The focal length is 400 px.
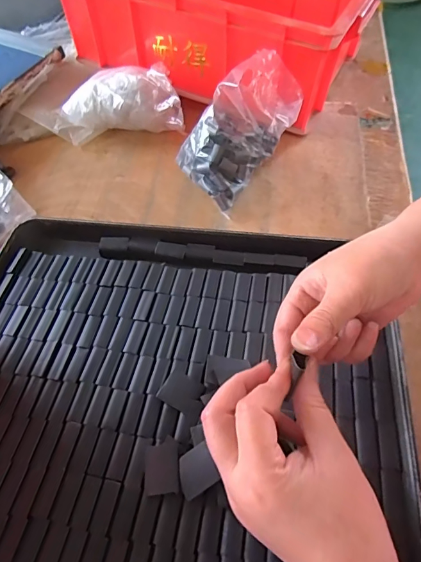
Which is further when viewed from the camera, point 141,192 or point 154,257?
point 141,192

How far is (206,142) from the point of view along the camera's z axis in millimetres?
435

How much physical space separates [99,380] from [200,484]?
0.118 metres

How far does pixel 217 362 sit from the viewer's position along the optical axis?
1.132 feet

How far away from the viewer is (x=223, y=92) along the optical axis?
1.403 feet

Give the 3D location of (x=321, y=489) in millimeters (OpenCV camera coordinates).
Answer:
(56, 104, 215)

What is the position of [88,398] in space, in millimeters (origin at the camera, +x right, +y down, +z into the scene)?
(-100, 95, 343)

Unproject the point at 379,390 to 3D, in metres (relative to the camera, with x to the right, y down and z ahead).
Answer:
(0.134, 0.086, 0.330)

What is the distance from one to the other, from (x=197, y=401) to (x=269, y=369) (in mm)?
91

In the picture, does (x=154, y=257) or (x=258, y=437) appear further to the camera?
(x=154, y=257)

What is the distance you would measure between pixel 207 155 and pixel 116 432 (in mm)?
287

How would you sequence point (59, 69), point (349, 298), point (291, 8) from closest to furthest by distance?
point (349, 298) < point (59, 69) < point (291, 8)

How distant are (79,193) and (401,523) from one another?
1.484ft

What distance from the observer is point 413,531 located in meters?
0.275

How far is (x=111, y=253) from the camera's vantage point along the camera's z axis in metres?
0.430

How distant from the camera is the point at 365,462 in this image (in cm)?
30.3

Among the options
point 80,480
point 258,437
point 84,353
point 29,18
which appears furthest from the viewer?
point 29,18

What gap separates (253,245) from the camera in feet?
1.358

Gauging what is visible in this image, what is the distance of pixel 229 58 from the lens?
1.571 ft

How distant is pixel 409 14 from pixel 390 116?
2222 millimetres

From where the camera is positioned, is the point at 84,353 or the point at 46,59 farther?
the point at 46,59

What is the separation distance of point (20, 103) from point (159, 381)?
45.7 cm

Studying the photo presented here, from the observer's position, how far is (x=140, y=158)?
0.523m
